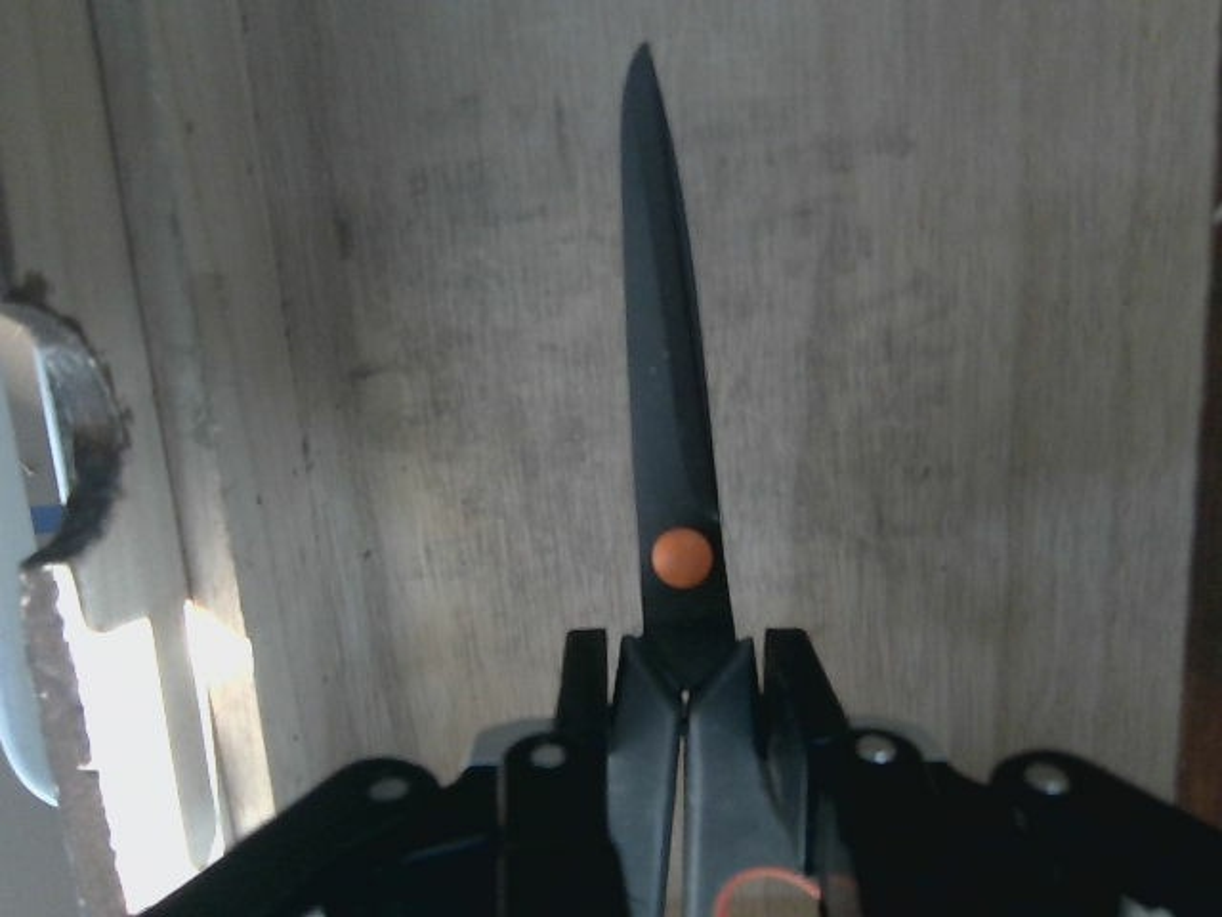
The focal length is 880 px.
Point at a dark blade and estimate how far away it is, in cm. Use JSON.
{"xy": [690, 625], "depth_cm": 14.3}
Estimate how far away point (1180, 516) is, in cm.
19.0
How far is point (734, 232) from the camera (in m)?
0.184
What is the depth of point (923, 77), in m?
0.181
